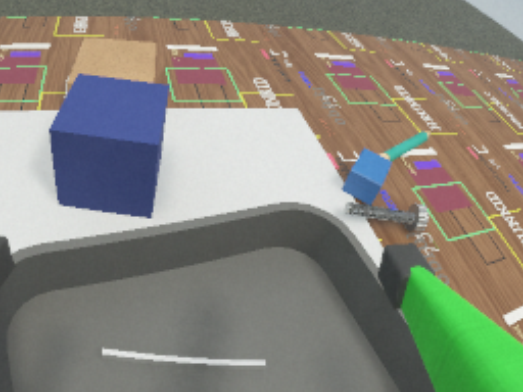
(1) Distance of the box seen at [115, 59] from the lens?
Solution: 28.1 centimetres
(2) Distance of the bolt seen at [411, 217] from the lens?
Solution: 26.1 centimetres
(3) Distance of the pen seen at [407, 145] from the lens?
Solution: 32.8 centimetres
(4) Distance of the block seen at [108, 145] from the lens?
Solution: 18.9 centimetres
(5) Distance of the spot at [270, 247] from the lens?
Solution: 23.1 centimetres
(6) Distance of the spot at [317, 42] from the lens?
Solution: 45.8 centimetres
